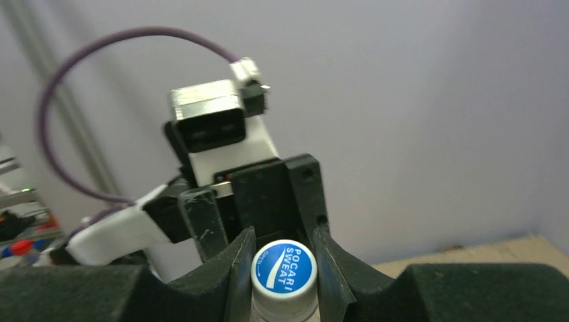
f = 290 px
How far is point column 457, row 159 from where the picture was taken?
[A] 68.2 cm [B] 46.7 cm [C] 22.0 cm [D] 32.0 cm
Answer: A
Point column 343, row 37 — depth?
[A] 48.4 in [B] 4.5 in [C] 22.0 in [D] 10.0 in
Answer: C
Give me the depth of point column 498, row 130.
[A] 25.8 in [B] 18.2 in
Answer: A
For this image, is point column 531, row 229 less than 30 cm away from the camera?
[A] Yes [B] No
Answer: B
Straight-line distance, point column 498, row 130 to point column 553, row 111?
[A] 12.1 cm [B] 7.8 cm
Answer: A
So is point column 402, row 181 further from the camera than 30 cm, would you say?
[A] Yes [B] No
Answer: A
